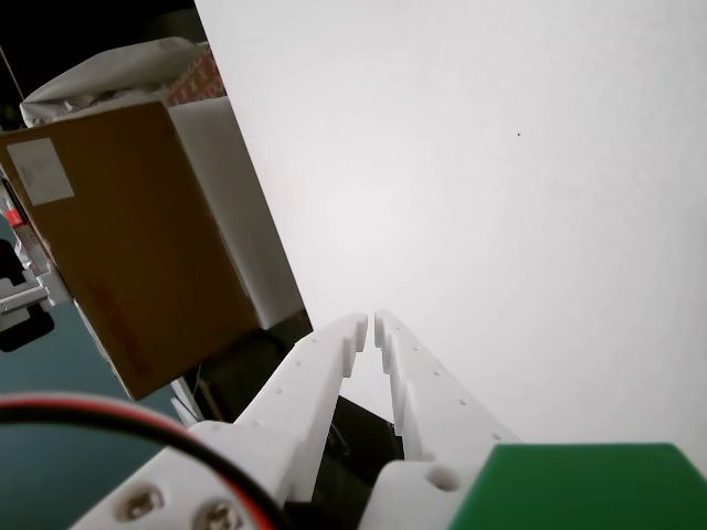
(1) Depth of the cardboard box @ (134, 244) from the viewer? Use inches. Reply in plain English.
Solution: Approximately 25.0 inches.
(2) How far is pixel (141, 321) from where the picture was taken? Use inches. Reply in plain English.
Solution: The camera is 25.9 inches from pixel (141, 321).
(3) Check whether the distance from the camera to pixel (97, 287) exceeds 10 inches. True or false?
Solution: true
